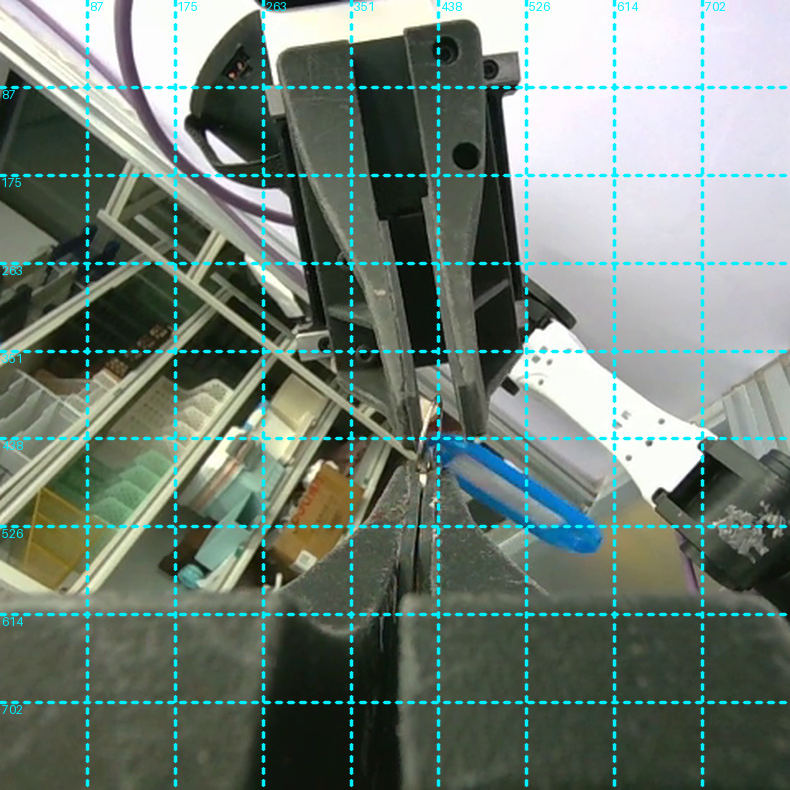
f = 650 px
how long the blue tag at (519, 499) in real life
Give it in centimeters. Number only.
4.9

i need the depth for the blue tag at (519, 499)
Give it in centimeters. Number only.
15.8

